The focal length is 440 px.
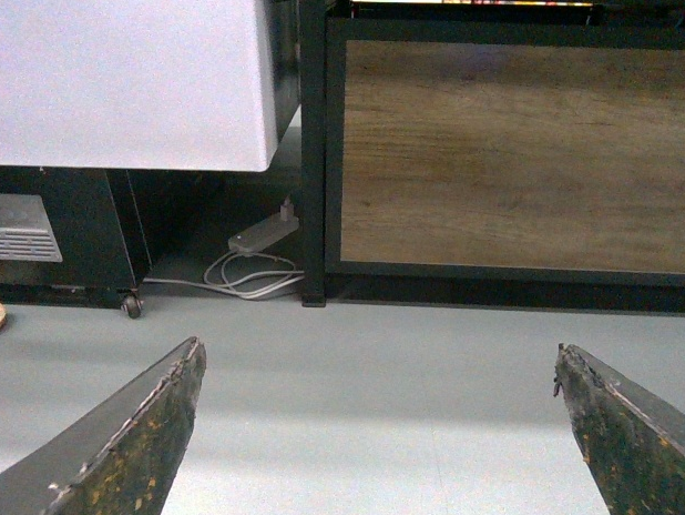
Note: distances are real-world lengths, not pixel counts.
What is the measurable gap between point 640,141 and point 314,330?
0.670 metres

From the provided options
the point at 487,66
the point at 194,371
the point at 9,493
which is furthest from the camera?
the point at 487,66

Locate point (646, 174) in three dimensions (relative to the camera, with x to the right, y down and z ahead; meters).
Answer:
(0.533, -0.145, 0.772)

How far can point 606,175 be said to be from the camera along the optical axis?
775 millimetres

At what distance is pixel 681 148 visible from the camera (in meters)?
0.746

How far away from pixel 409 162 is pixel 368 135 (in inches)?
3.40

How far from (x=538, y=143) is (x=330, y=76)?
36.6cm

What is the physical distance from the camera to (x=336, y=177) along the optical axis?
2.602 ft

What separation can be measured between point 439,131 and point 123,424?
746 mm

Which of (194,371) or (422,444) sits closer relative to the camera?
(194,371)

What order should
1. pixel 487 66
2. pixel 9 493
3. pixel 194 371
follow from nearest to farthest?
1. pixel 9 493
2. pixel 194 371
3. pixel 487 66

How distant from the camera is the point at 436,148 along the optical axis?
30.00 inches

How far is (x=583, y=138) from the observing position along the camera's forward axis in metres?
0.743

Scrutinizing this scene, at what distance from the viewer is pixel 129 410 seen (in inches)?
2.82

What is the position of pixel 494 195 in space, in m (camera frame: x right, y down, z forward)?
(0.276, -0.111, 0.802)

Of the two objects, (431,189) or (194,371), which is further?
(431,189)

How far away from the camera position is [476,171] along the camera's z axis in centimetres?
78.0

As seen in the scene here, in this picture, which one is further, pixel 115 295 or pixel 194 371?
pixel 115 295

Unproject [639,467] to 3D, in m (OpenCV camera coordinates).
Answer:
(0.051, 0.036, 0.075)

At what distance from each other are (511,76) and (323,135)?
0.316 m

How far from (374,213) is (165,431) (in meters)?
0.765

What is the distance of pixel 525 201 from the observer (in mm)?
806

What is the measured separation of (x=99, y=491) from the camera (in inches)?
2.48
